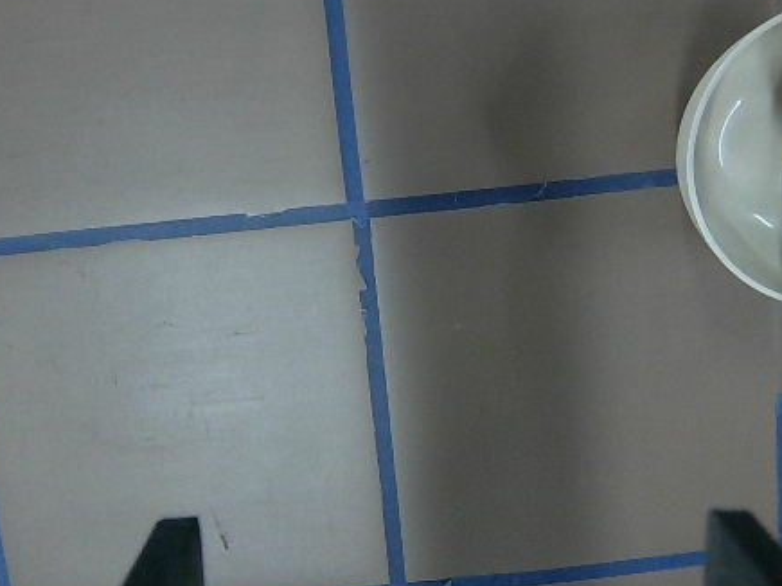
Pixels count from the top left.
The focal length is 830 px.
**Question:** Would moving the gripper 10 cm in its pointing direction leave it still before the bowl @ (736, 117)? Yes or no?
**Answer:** Yes

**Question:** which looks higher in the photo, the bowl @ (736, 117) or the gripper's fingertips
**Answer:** The bowl @ (736, 117)

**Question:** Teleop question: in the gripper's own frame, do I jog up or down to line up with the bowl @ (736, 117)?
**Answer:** Up

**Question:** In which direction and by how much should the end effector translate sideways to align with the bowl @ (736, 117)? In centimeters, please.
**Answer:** Right: 17.9 cm

